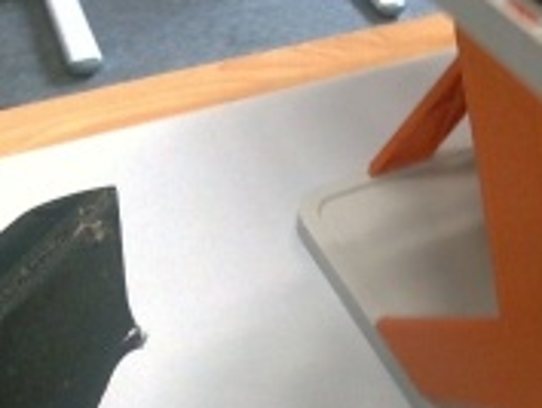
### Compared with the point at [399, 345], is the point at [430, 154] farther from the camera? True or false?
True.

### Compared with the point at [197, 84], is the point at [531, 84] farther from the camera? True or false?
False.

### Compared with the point at [319, 204], is the point at [323, 124] farther from the camera? True or false?
True.

### I'd like the distance from the camera to the point at [93, 4]. Give it in mm.
Approx. 1636 millimetres.

### How far apart are the point at [399, 345] and the point at [319, 204] in real space, point to point in mm?
Approx. 93 millimetres.

### The point at [323, 124] is how far from the point at [197, 84] in mm?
Approx. 101 millimetres.

